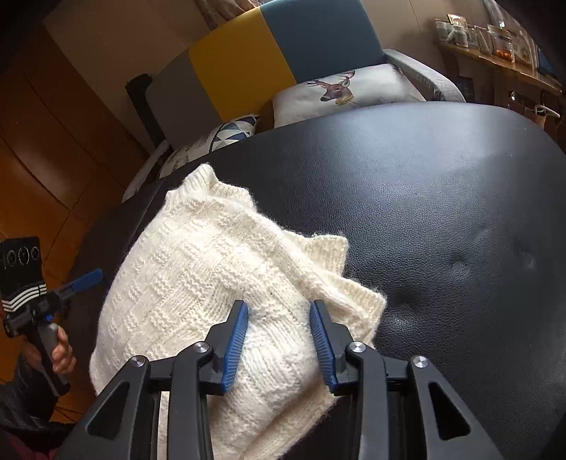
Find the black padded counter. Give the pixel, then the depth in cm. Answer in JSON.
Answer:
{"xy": [442, 219], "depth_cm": 14.7}

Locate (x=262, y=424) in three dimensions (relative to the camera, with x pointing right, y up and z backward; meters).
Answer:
(-0.008, -0.087, -0.081)

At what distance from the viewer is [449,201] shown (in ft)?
0.50

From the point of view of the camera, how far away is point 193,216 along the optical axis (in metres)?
0.18

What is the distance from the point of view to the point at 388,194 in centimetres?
18.6

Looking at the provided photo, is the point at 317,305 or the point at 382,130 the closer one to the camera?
the point at 317,305

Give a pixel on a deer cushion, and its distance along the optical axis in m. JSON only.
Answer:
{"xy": [347, 92], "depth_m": 0.503}

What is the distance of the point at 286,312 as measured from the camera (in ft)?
0.38

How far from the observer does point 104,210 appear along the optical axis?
106.9cm

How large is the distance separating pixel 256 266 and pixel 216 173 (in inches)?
11.29

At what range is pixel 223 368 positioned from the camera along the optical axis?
69mm

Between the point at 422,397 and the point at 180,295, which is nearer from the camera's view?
the point at 422,397

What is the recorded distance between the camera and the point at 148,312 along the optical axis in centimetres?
13.6

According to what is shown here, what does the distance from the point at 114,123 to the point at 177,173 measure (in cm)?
133.1

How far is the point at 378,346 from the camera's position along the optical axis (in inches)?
4.93

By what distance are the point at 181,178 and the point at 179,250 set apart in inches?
13.89

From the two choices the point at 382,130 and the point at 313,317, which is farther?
the point at 382,130

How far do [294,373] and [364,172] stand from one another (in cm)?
20.6

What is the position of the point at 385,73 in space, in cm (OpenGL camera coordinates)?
(33.6, 54.6, -46.0)
